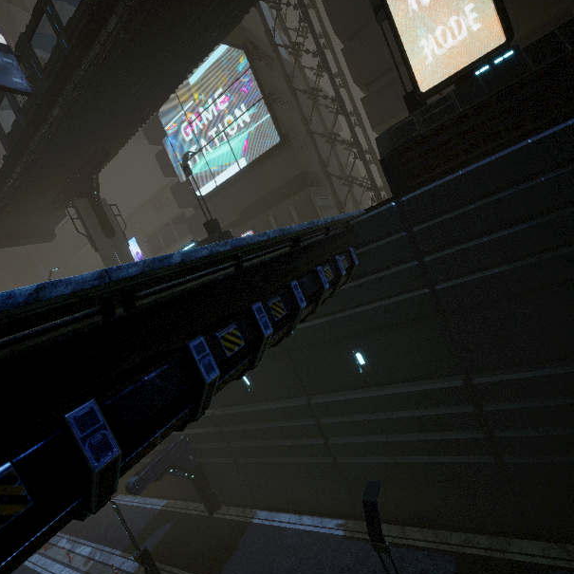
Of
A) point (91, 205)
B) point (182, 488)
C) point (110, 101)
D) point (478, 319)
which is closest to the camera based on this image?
point (478, 319)

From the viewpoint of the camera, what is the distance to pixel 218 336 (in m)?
4.07

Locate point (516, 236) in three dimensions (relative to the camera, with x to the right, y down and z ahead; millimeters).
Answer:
(5946, -1294, 7908)

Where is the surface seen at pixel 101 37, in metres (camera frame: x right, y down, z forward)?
(-8.01, -10.79, 13.24)

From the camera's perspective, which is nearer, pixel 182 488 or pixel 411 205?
pixel 411 205

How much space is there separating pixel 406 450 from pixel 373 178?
15.6 metres

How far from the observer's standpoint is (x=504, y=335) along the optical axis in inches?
347

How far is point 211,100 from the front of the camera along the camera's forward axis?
73.5 ft

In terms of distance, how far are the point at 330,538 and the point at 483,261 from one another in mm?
12844

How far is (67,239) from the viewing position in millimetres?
49145

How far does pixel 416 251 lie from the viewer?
9.38 metres

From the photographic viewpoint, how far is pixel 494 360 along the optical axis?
911 cm

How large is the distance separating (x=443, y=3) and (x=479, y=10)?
7.04 feet

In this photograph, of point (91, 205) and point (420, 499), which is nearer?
point (420, 499)

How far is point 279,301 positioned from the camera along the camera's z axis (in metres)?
5.50

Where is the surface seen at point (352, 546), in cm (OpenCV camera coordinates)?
(265, 1052, 1216)

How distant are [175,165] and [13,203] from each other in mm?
11670

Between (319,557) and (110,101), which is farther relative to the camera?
(110,101)

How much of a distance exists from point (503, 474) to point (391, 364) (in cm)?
486

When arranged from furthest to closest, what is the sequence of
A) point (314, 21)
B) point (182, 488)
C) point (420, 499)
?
point (314, 21) > point (182, 488) > point (420, 499)

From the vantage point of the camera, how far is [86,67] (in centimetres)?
1424

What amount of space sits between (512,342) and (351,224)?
5.80m

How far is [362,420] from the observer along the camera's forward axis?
1158 cm
